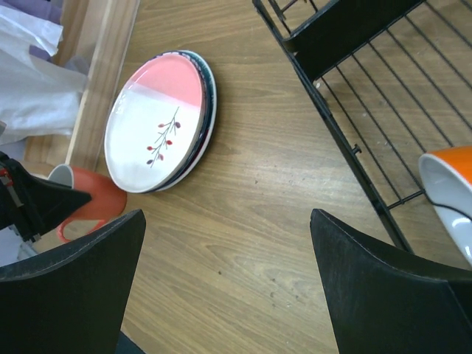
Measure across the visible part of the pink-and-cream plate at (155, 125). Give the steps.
Physical span ≈ 21.0 cm
Opposite edges: (122, 188), (188, 56)
Apparent span = √((188 - 122)² + (188 - 56)²) = 148 px
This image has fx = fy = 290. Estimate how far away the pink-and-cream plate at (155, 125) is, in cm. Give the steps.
Distance = focal length × physical span / apparent span = 290 × 21.0 / 148 = 41.1 cm
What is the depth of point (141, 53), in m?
0.538
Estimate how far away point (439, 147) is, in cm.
25.1
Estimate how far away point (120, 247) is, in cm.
11.9
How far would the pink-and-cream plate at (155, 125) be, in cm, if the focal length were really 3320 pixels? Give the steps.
Distance = focal length × physical span / apparent span = 3320 × 21.0 / 148 = 471.1 cm
